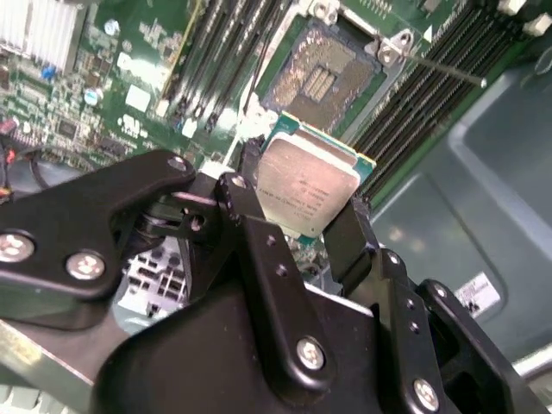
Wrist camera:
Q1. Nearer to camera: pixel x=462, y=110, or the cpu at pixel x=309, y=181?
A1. The cpu at pixel x=309, y=181 is closest.

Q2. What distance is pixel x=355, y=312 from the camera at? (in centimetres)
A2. Roughly 9.3 centimeters.

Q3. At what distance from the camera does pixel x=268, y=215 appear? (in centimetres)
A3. Close to 15.5 centimeters.

